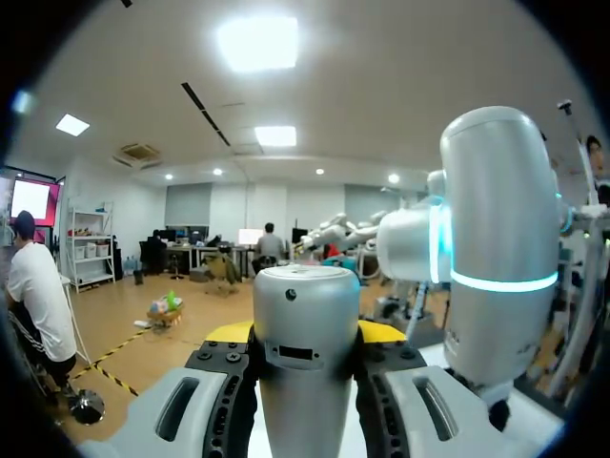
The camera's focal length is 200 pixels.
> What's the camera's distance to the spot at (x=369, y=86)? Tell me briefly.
Approximately 1.62 m.
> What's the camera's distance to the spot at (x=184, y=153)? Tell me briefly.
Approximately 3.07 m.
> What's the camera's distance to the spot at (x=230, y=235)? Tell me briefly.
Approximately 4.76 m.
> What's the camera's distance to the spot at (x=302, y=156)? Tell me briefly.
Approximately 3.70 m.
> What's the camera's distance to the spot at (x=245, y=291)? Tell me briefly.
Approximately 3.60 m.
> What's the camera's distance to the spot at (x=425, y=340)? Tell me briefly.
Approximately 0.51 m.
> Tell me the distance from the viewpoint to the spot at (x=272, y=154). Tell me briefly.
Estimated at 3.58 m.
